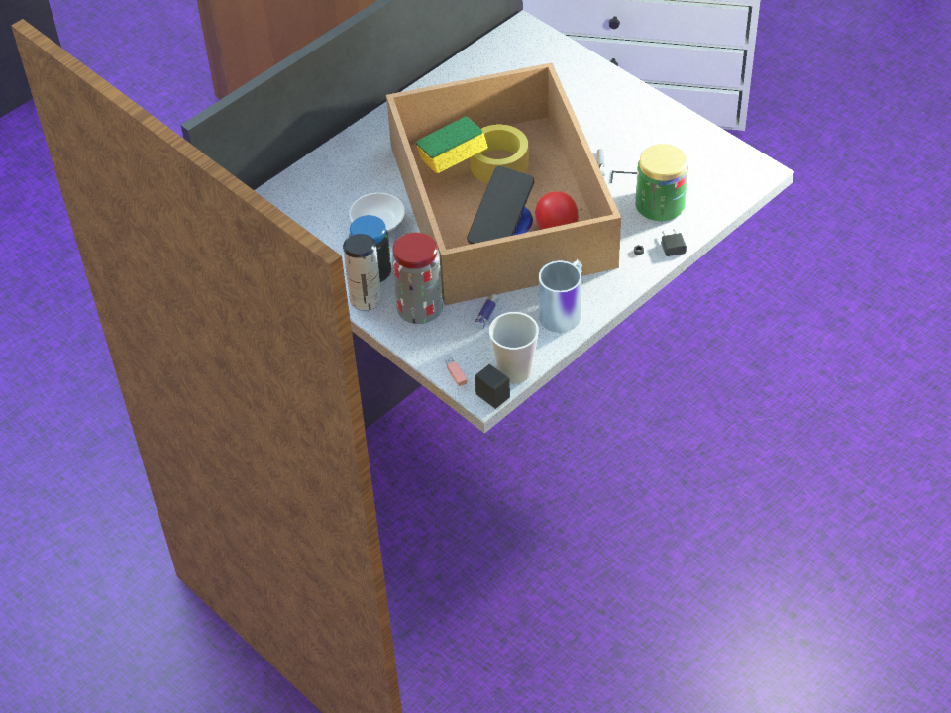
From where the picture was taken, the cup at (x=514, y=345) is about 2.73 m away.
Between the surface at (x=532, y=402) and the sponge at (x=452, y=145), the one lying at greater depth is the surface at (x=532, y=402).
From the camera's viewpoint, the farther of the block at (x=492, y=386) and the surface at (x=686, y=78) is the surface at (x=686, y=78).
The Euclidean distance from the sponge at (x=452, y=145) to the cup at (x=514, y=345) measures 0.41 m.
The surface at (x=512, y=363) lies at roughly 2.67 m from the camera.
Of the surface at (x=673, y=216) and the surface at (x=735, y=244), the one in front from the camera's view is the surface at (x=673, y=216).
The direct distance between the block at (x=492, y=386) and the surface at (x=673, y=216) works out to 0.50 m.
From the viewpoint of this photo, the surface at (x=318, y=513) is 2.68 m away.
